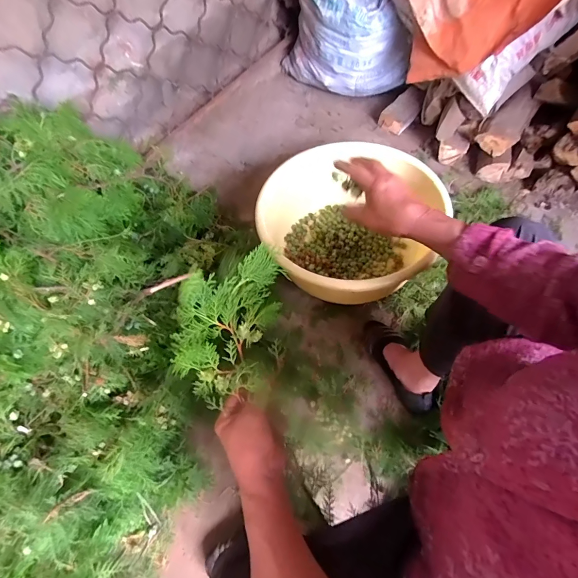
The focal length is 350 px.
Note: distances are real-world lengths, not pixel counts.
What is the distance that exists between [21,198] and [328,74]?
3.319 ft

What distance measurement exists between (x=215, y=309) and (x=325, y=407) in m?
0.47

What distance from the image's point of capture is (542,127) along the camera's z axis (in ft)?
3.25

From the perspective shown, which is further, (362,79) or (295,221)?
(362,79)

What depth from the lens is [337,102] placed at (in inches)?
51.54

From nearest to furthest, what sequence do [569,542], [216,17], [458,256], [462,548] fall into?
[569,542]
[462,548]
[458,256]
[216,17]

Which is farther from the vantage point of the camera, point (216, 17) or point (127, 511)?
point (216, 17)

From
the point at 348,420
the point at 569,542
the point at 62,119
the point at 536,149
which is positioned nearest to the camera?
the point at 569,542

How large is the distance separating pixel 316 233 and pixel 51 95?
0.81 meters

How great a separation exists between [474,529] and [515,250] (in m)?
0.27

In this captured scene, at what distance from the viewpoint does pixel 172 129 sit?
1187 mm

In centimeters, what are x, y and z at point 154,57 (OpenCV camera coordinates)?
(-42.5, -73.0, 111.9)

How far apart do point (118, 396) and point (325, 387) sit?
1.423ft

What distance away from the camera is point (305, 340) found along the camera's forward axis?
86.1 cm

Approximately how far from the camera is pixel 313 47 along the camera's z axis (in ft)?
3.81

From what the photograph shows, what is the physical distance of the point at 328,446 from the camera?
2.470 feet

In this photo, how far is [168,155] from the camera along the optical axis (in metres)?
1.15

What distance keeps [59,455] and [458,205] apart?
111.3cm

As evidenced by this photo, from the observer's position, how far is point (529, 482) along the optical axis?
25.4cm

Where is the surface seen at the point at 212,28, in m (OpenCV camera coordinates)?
(-0.250, -0.850, 1.157)

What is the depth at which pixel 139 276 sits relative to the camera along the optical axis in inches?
31.61

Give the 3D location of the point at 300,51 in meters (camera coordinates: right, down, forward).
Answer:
(0.042, -0.835, 1.248)

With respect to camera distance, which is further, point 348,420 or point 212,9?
point 212,9
